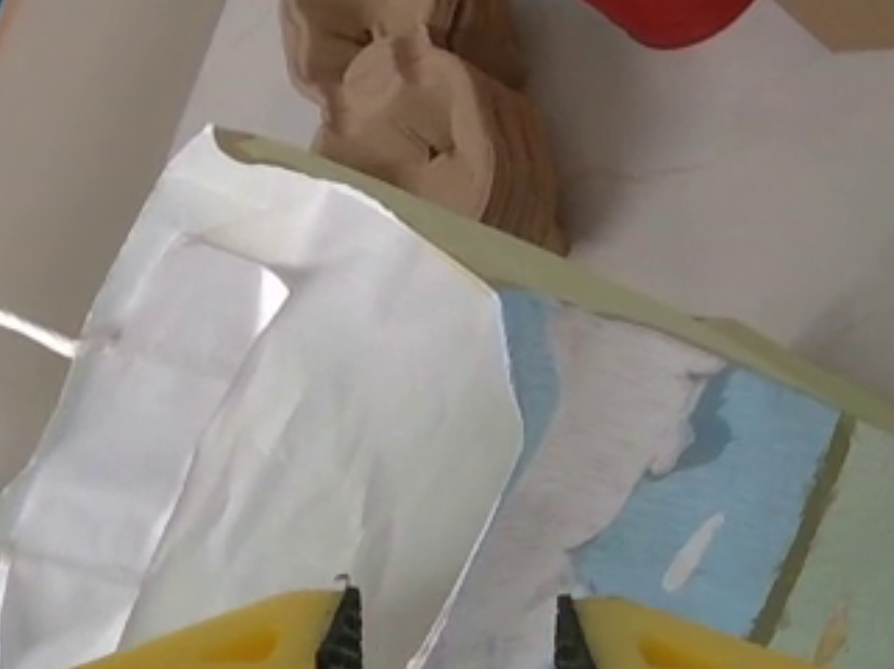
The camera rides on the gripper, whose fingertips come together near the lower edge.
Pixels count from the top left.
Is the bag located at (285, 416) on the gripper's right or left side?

left

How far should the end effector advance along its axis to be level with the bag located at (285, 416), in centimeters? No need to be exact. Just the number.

20

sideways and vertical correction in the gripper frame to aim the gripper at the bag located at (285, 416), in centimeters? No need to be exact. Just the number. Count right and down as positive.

[-5, 12]

